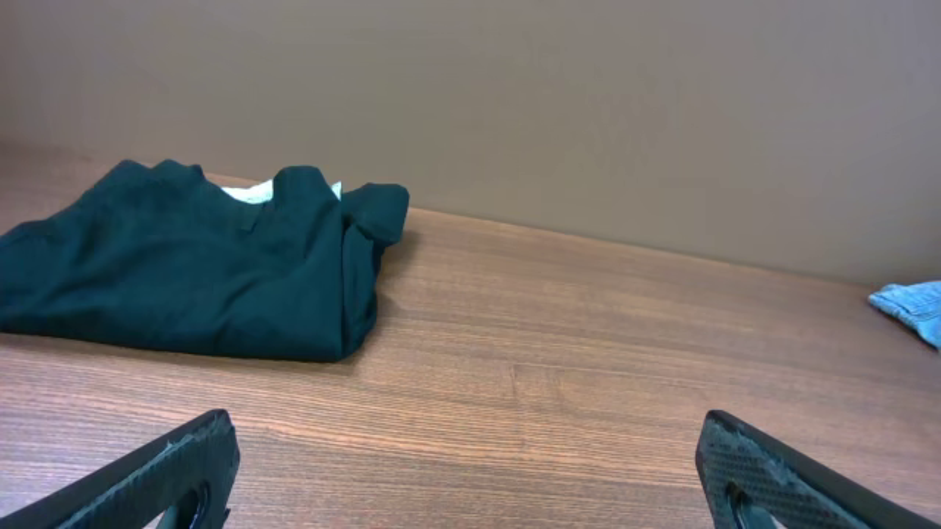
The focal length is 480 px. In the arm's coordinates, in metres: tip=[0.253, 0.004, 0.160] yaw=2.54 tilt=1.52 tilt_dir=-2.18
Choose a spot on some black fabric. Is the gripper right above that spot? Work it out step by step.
Black fabric: at (168, 266)
Spot straight below the gripper: below the image
Gap right in the image ≈ -0.200 m
Gap up in the image ≈ 0.238 m
Image right, in the arm's axes = (cos(yaw), sin(yaw)) = (cos(2.54), sin(2.54)) = (-0.824, 0.566)
Image up, in the arm's axes = (-sin(yaw), cos(yaw)) = (-0.566, -0.824)
Move = gap right × image right + gap up × image up = -0.200 × (-0.824, 0.566) + 0.238 × (-0.566, -0.824) = (0.030, -0.309) m
Target = tip + move = (0.253, 0.004) + (0.030, -0.309) = (0.283, -0.305) m
Distance to move = √(0.030² + (-0.309)²) = 0.310 m
Lined up (within 0.02 m)? 0.310 ≥ 0.02, so no
